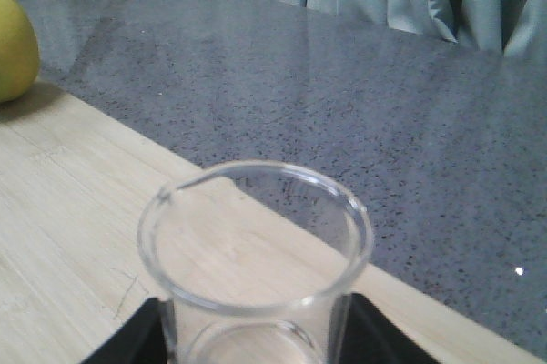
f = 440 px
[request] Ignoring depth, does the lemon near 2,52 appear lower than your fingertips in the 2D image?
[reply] No.
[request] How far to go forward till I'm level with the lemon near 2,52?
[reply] 17.7 cm more.
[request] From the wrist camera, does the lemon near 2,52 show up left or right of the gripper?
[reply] Pretty sure it's left.
